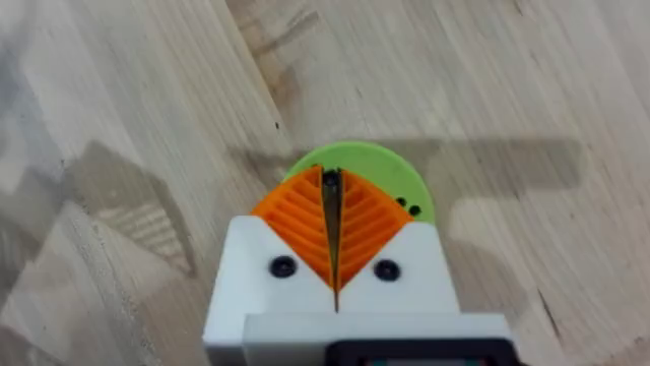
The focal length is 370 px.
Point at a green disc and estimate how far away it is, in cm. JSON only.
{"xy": [391, 174], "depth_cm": 19.8}
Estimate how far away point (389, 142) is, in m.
0.218
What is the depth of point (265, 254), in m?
0.142
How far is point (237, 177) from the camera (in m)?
0.225
